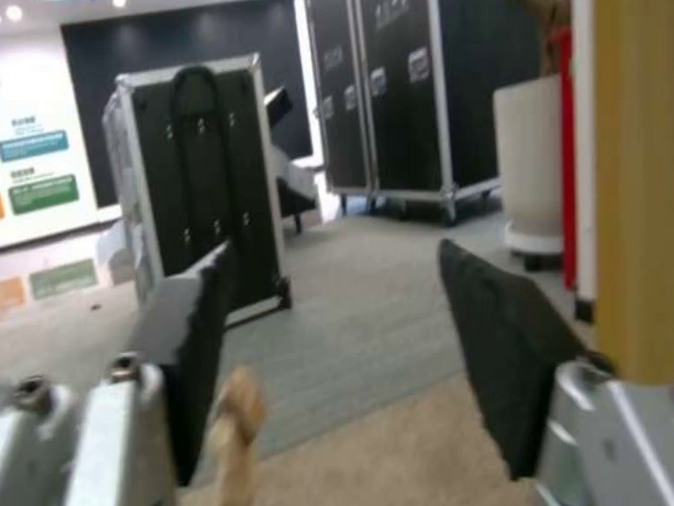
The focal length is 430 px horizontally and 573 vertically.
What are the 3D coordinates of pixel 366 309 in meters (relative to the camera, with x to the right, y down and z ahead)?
(0.101, 0.153, 1.527)

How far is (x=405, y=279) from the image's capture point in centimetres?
173.3

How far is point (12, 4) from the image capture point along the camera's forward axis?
4242 mm

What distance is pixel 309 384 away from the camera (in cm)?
111.2

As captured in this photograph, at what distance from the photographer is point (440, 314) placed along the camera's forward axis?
1.371m

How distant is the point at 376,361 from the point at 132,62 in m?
4.954

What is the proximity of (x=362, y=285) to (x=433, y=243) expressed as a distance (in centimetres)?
55.7

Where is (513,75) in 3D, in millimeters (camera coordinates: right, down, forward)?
(918, -691, 2317)

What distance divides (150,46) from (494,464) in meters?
5.375

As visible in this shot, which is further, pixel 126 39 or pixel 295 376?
pixel 126 39

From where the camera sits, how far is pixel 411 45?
2153 mm

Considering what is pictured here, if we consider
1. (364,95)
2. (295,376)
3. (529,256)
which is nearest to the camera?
(295,376)

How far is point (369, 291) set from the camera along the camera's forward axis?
1.697m

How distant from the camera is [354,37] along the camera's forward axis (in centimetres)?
250.6

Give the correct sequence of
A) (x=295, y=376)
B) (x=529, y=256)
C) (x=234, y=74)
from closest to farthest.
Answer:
1. (x=295, y=376)
2. (x=234, y=74)
3. (x=529, y=256)

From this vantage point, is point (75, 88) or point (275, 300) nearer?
point (275, 300)

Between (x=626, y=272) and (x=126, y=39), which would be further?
(x=126, y=39)

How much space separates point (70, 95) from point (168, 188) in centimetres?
439.2

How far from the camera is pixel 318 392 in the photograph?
3.504 feet

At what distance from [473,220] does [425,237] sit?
37.1 centimetres

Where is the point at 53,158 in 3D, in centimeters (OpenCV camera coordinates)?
(-330.6, -82.9, 475.1)

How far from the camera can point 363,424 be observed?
901 millimetres

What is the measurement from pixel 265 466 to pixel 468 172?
1757 millimetres
